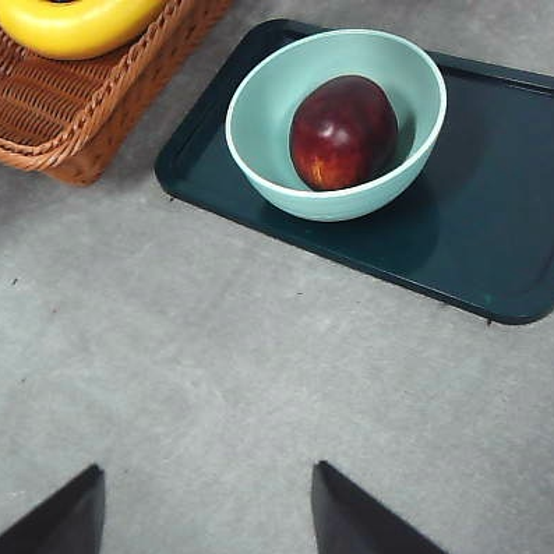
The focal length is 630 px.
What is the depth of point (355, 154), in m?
0.349
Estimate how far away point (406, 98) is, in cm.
36.8
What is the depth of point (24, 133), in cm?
49.0
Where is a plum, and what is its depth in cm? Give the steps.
Position in the image: (343, 133)
Opposite edges: (290, 150), (393, 115)
Apparent size = √((393 − 290)² + (150 − 115)²) = 109 px
Real size ≈ 5.9 cm
Distance = focal length × real size / apparent size = 630 × 5.9 / 109 = 34.1 cm
